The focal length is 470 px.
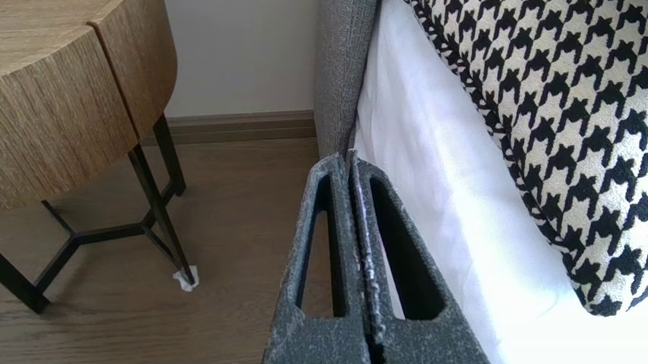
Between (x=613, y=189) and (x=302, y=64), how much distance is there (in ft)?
2.828

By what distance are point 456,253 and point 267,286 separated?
2.166 feet

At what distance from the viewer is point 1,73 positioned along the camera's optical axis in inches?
14.99

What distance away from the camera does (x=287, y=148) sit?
3.741 feet

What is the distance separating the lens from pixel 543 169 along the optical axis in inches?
10.66

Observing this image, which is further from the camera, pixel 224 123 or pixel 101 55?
pixel 224 123

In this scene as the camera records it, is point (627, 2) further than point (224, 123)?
No

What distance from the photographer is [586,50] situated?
273 millimetres

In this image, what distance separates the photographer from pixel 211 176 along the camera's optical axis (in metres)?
1.068

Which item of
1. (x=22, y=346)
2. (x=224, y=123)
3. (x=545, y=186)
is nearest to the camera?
(x=545, y=186)

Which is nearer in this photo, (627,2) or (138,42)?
(627,2)

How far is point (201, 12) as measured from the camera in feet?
2.936

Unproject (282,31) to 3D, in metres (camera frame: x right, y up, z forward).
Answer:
(-0.086, 0.305, 0.957)

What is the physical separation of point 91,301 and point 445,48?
2.708 feet

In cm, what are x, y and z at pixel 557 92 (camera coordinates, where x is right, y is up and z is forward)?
(13.2, 5.1, 27.3)

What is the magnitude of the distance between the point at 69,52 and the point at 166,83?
156mm

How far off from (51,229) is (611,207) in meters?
1.044

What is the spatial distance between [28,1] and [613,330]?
53.1 cm

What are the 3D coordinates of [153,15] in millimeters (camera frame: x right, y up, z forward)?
(-183, 178, 496)

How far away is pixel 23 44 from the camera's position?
39.6 centimetres

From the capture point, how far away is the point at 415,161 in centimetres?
39.6

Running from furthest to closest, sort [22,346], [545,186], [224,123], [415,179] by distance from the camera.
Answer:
[224,123], [22,346], [415,179], [545,186]

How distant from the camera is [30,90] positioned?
405 millimetres
